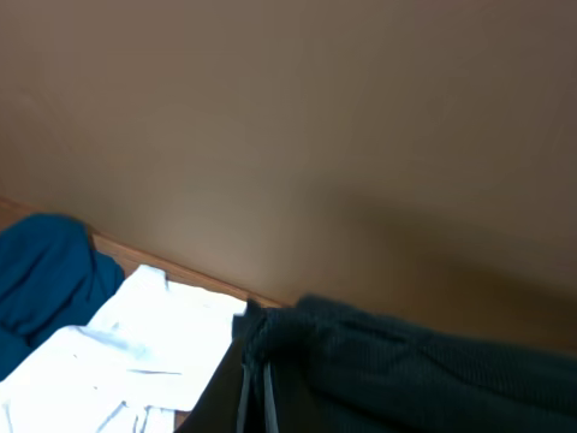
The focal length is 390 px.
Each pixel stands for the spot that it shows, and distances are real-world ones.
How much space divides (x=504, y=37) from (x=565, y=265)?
25.7 centimetres

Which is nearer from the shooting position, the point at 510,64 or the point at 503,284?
the point at 510,64

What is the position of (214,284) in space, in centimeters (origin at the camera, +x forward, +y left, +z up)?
(60.3, 11.6, -10.6)

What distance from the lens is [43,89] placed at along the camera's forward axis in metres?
0.40

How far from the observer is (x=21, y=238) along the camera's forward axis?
1.720ft

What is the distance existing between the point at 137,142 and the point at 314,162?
20.1 cm

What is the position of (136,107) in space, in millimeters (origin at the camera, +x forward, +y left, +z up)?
(392, 157, 112)

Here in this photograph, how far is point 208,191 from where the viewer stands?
18.13 inches

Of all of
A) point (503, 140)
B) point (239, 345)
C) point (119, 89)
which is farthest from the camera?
point (119, 89)

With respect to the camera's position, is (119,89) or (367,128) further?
(119,89)

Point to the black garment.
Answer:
(441, 373)

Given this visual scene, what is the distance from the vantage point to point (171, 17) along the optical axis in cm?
31.4

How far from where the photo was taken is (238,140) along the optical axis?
39.0 cm

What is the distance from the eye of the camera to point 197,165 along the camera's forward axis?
43.1 centimetres

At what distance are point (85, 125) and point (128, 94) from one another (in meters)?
0.09

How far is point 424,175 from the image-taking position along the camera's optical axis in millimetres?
367

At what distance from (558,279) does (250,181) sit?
344mm

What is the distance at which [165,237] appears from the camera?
0.56m
